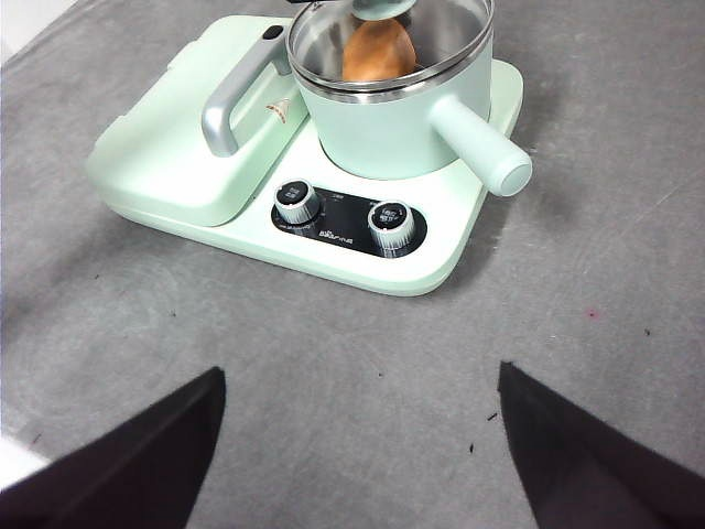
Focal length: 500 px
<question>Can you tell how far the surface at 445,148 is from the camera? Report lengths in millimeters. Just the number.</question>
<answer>385</answer>
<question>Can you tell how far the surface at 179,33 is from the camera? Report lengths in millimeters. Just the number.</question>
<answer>743</answer>
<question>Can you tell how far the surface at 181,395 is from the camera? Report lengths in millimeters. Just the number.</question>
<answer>105</answer>
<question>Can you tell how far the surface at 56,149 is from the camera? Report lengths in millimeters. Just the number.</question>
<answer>636</answer>
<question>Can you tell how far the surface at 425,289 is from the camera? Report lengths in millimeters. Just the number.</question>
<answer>366</answer>
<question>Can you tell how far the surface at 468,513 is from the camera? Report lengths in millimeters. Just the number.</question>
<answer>311</answer>
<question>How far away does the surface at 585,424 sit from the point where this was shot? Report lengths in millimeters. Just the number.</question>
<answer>90</answer>
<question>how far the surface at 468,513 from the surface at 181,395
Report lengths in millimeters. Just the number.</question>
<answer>265</answer>
